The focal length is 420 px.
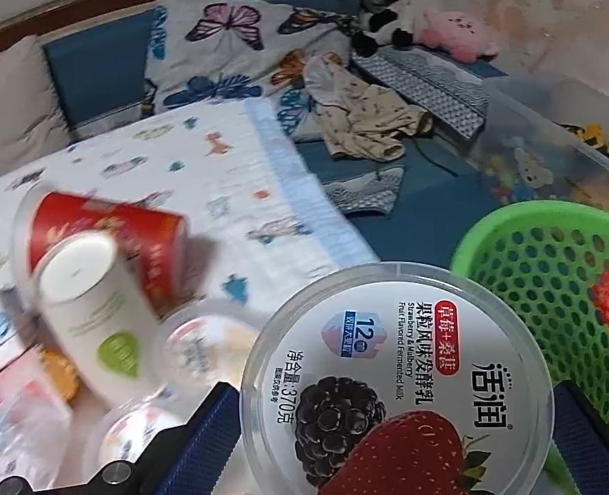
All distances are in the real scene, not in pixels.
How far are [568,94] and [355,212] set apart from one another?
0.603 meters

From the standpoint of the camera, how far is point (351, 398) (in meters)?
0.107

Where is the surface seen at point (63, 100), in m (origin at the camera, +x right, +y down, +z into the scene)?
(-0.702, -0.412, 1.005)

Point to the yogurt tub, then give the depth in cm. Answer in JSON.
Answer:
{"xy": [398, 412], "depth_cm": 10.3}

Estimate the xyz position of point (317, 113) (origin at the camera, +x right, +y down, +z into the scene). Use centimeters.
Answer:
(2.4, -33.7, 103.3)

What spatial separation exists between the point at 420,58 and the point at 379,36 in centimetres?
16.8

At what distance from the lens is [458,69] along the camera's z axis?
3.156 ft

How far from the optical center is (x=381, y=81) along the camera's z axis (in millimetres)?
1151

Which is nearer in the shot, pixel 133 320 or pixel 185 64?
pixel 133 320

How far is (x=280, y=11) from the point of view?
1073 mm

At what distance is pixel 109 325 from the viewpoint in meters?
0.194

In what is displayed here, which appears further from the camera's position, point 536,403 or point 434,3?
point 434,3

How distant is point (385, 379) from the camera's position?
0.110m

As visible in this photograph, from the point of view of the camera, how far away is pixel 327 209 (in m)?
0.349

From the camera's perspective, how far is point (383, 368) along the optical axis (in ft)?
0.367

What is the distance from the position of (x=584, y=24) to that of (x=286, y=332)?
1.026 meters

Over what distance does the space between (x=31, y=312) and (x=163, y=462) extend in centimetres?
24.9
